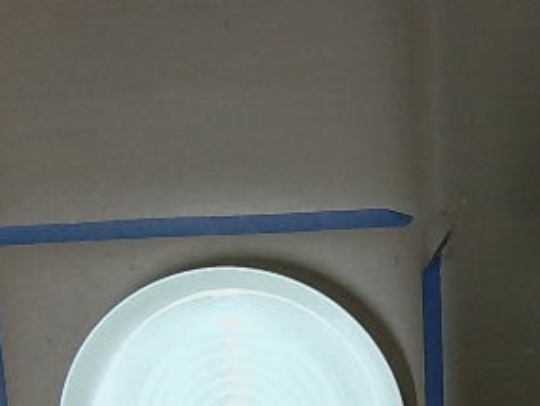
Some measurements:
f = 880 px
The depth of the point at (46,281) is 484 mm.
The point at (412,52) is at a depth of 443 mm.
The point at (38,160) appears at a camera distance of 481 mm.
The point at (366,327) has a depth from the camera of 454 mm.
From where the picture was taken, the point at (256,203) is about 462 mm away.
Taking depth into account, the point at (366,327) and the point at (46,281) are 172 mm apart.
The camera depth at the point at (516,219) is 438 mm.
